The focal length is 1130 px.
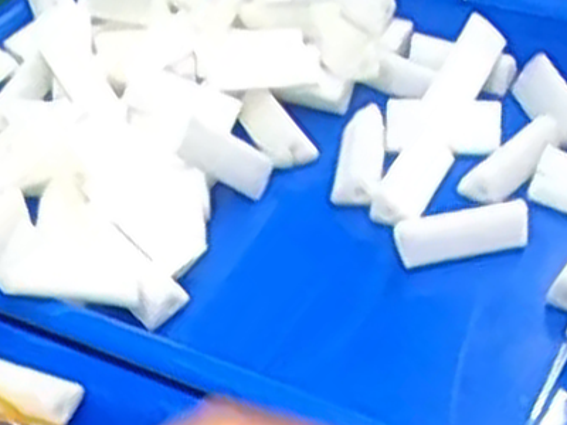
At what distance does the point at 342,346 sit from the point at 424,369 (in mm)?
30

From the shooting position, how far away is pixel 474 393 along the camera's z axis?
0.372 meters

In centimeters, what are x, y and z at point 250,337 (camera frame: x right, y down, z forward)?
(-1.2, 4.5, 40.2)

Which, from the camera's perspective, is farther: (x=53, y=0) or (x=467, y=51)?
(x=53, y=0)

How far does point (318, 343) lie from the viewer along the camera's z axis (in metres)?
0.399

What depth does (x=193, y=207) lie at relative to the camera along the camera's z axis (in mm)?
423

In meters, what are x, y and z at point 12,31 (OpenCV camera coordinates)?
(-0.124, -0.083, 0.519)

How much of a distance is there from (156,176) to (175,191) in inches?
0.39

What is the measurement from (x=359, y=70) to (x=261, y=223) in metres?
0.081

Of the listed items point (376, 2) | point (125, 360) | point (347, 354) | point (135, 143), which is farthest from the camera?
point (376, 2)

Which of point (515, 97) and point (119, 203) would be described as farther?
point (515, 97)

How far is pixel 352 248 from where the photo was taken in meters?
0.434

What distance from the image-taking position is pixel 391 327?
1.322ft

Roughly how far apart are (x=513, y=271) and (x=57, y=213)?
0.560 ft

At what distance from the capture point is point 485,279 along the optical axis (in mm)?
410

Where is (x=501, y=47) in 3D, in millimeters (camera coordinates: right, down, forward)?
(91, -69, 476)

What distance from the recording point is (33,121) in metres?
0.468

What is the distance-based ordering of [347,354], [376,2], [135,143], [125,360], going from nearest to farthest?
1. [125,360]
2. [347,354]
3. [135,143]
4. [376,2]

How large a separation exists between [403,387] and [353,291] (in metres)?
0.052

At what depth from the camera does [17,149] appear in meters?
0.456

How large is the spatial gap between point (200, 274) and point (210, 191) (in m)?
0.036

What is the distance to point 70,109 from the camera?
0.470 meters

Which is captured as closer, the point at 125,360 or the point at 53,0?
the point at 125,360
